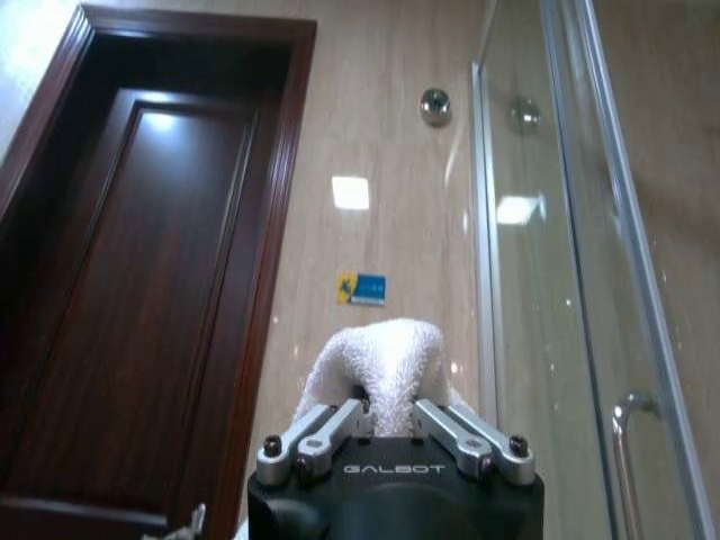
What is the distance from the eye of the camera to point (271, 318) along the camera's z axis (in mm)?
880

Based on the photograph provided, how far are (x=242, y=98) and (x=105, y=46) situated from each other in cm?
47.2

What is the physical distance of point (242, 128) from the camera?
120.5cm

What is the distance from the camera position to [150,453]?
0.89 m

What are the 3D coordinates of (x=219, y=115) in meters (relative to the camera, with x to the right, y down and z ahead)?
(-0.490, -0.412, 1.223)

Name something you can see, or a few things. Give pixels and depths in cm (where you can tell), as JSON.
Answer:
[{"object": "glass shower door", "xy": [563, 281]}, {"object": "towel", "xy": [377, 366], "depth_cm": 19.6}]

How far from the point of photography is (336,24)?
1219 millimetres

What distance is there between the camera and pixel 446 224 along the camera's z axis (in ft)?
3.18

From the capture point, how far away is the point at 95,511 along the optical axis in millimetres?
843

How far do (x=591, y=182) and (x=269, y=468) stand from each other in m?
0.53

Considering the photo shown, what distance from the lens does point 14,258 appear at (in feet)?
3.21

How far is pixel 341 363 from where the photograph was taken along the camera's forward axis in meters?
0.21

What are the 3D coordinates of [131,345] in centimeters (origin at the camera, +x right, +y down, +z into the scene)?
(-62.4, 13.9, 95.9)

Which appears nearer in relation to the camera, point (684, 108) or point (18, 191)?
point (18, 191)

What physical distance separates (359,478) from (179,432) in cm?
93.3

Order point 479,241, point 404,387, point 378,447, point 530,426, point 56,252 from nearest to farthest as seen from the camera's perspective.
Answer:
point 378,447
point 404,387
point 530,426
point 479,241
point 56,252

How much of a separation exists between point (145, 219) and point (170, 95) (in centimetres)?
38.3

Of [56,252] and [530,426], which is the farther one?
[56,252]
